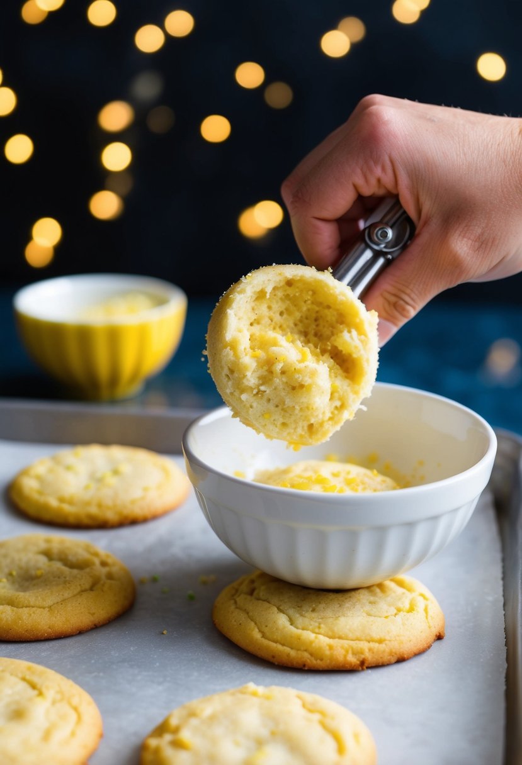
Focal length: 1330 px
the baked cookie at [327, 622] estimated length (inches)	3.3
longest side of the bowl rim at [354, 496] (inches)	4.3
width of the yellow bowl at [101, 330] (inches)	3.8
